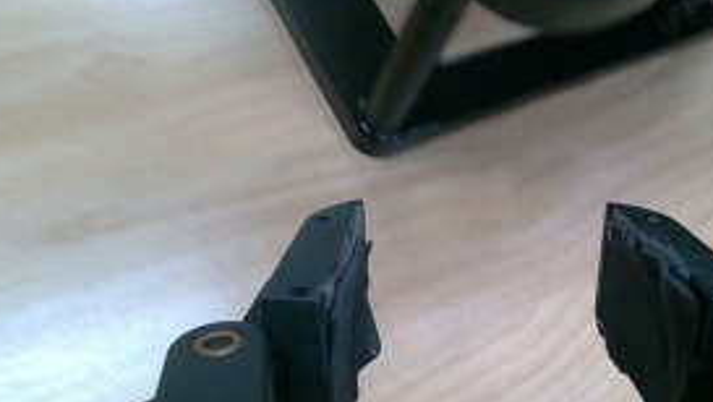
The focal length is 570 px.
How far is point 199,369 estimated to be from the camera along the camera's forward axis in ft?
0.223

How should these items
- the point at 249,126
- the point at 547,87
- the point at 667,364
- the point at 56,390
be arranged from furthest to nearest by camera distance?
the point at 547,87
the point at 249,126
the point at 56,390
the point at 667,364

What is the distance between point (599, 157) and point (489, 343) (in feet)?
0.378

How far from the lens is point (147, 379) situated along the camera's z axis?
0.180 meters

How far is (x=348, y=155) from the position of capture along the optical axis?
232 mm

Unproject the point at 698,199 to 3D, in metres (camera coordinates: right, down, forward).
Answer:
(0.176, -0.001, 0.272)

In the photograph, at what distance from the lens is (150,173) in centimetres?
20.9

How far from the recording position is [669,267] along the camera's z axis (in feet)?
0.252

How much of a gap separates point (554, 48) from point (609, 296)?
208mm

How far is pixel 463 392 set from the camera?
0.201 m

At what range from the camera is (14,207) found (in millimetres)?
194

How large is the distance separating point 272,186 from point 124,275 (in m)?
0.059

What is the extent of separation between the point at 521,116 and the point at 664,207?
0.086 meters

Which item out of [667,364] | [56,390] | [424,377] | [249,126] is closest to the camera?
[667,364]

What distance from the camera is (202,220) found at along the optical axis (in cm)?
20.6

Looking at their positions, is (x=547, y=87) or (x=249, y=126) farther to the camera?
(x=547, y=87)

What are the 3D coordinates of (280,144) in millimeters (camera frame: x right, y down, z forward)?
(-28, -21, 227)

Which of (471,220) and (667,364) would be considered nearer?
(667,364)

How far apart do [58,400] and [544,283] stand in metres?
0.176

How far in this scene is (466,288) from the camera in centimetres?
21.9

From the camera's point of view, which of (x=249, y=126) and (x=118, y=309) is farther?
(x=249, y=126)

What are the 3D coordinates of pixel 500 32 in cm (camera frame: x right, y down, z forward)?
(7.3, -8.4, 28.3)
